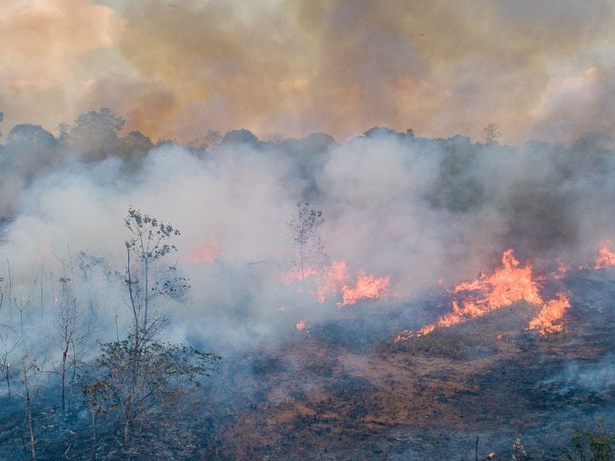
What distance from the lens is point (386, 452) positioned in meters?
14.9

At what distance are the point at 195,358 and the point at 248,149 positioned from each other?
33584 millimetres

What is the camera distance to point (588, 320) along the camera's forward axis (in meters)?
26.4

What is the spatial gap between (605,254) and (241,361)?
2997 centimetres

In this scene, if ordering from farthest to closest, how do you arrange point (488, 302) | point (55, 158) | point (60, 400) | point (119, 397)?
point (55, 158) > point (488, 302) > point (60, 400) > point (119, 397)

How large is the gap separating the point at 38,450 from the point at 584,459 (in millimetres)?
16407

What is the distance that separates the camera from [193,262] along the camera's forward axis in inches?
1552

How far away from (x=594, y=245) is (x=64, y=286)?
4046 centimetres

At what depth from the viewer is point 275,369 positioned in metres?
22.4

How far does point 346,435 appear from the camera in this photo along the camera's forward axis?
52.9 feet

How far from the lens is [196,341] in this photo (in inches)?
1002

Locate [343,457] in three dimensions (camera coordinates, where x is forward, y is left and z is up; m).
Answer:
(14.77, -1.06, -6.88)

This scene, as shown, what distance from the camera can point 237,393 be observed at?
19.8 m

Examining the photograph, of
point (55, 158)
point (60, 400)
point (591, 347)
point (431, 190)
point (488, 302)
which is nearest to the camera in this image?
point (60, 400)

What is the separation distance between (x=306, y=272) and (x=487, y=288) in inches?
502

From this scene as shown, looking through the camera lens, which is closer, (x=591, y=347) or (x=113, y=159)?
(x=591, y=347)

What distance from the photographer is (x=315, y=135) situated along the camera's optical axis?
67385 mm

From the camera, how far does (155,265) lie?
33.0 m

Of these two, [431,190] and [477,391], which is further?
[431,190]

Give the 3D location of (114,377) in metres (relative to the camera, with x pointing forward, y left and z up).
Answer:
(16.68, 6.99, -5.31)

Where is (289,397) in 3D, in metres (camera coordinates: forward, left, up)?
(19.32, 0.80, -6.74)

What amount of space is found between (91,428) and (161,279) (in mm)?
13623

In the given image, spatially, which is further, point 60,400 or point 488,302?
point 488,302
